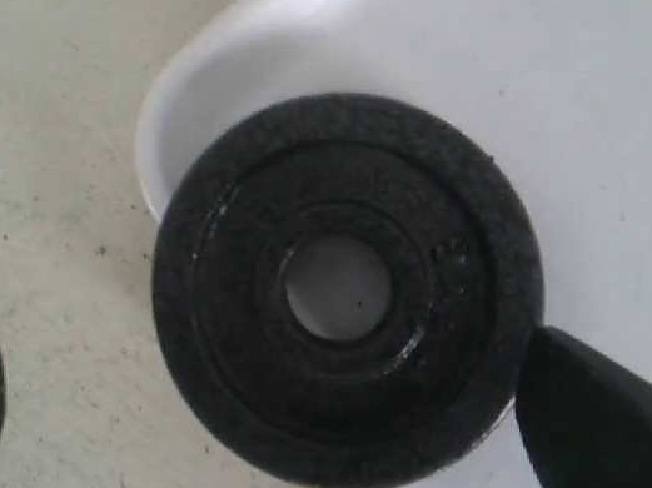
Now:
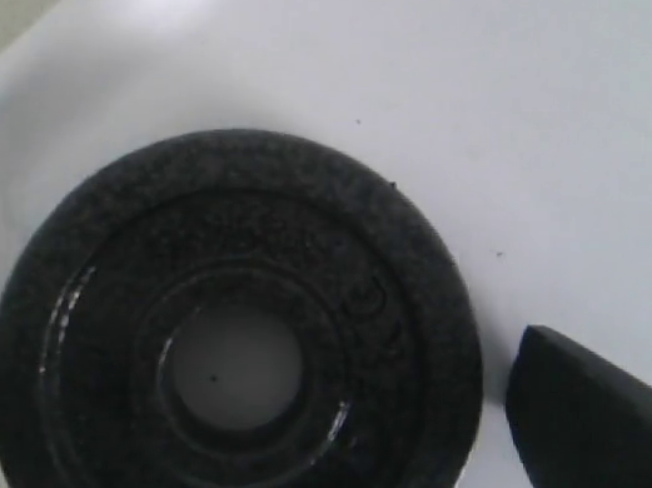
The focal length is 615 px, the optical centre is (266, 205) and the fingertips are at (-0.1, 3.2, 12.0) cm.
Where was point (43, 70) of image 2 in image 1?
[233, 43]
